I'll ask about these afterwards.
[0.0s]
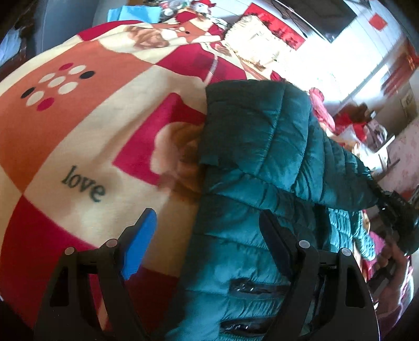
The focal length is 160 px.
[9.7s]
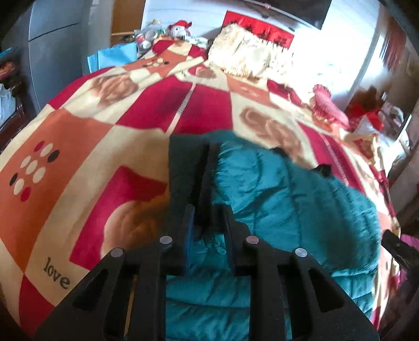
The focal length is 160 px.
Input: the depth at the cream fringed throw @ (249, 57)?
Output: Around 74.6 cm.
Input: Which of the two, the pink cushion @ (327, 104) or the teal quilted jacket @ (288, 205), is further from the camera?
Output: The pink cushion is further.
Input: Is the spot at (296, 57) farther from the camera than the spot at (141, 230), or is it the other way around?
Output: The spot at (296, 57) is deeper.
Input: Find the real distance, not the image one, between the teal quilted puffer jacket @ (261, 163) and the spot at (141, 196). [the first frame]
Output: The distance is about 13.4 cm.
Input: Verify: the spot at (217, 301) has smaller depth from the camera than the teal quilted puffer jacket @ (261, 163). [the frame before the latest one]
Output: Yes
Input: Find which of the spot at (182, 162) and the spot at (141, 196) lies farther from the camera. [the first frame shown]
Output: The more distant is the spot at (182, 162).
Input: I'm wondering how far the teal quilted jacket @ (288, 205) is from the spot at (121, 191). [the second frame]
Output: Looks like 21.7 cm.
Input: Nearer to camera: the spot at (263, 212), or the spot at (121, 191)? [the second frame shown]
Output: I'd say the spot at (263, 212).
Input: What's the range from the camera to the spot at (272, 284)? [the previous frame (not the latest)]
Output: Roughly 13.2 cm from the viewpoint.
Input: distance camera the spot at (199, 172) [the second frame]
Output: 18.4 cm or so.
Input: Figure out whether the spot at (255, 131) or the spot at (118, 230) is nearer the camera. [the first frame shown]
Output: The spot at (118, 230).
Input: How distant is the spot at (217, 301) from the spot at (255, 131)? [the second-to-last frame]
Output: approx 18.1 cm
